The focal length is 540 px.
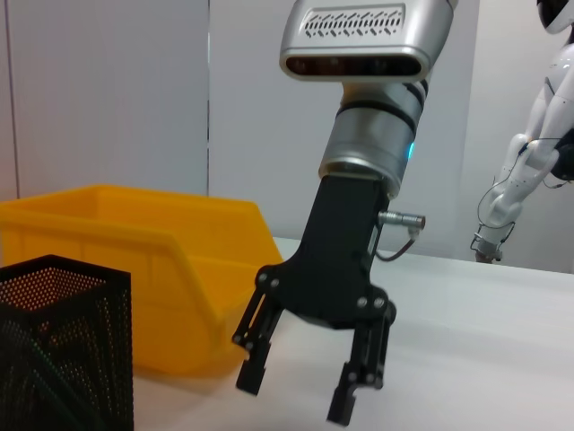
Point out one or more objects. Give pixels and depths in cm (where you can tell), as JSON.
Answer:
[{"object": "pen holder", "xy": [63, 341], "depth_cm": 29.5}, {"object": "trash can", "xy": [134, 270]}]

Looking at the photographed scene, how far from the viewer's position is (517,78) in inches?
93.79

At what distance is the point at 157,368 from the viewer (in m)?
0.436

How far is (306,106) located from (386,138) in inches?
20.71

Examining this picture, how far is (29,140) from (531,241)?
2.092 meters

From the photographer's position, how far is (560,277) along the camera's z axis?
726 mm

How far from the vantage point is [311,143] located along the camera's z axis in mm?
871

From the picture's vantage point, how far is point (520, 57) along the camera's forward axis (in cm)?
236.2

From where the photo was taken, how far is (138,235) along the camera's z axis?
1.334 feet

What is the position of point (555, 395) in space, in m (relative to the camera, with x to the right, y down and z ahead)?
(0.214, 0.139, 0.431)

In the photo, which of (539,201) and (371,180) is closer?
(371,180)

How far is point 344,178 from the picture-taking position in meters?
0.349

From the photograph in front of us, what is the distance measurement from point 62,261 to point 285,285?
6.01 inches

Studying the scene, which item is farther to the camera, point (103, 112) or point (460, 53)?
point (460, 53)

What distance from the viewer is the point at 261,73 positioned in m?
0.868

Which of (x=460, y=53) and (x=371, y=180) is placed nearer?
(x=371, y=180)

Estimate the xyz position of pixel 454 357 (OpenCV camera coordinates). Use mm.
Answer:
(153, 124, 487)

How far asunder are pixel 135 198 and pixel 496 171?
2.252m
